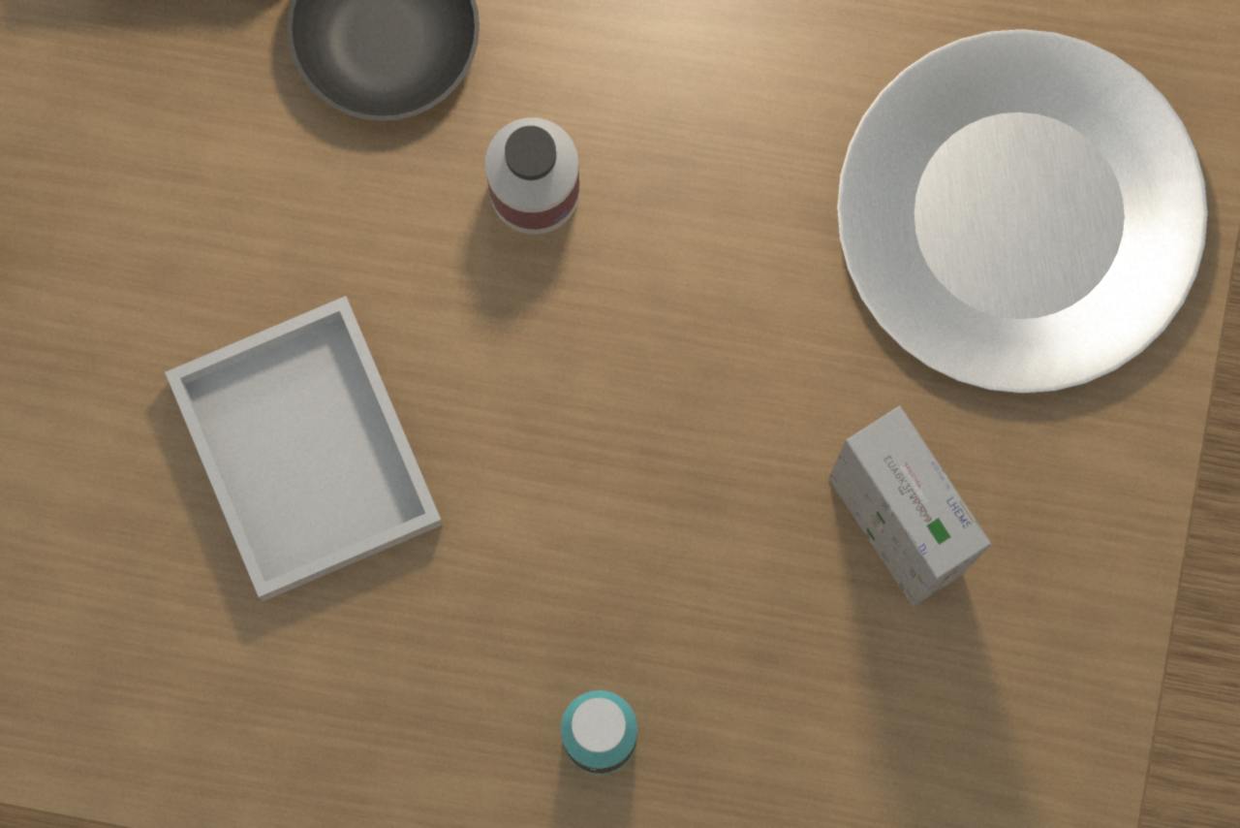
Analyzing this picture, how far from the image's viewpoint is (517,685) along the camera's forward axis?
2.19 metres

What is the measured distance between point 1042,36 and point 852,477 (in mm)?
317

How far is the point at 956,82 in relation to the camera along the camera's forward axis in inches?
87.69

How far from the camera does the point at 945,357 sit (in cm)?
219.8

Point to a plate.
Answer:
(1022,210)

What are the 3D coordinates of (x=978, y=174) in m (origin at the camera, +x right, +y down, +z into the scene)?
(0.219, -0.146, 2.229)

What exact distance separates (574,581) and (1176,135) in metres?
0.45

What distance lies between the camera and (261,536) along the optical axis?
7.213 ft

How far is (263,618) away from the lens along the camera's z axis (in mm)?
2195

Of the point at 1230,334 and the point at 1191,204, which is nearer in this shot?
the point at 1191,204

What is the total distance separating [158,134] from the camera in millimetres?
2237

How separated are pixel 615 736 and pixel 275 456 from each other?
0.989 ft

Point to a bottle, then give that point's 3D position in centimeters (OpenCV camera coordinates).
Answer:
(599, 732), at (-1.2, 17.8, 204.9)

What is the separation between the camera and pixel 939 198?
2227mm

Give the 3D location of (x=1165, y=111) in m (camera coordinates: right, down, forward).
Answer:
(0.331, -0.184, 2.217)

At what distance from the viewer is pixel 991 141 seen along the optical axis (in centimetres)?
223.2

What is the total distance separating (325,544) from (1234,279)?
99.7 centimetres

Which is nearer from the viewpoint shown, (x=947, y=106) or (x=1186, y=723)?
(x=947, y=106)
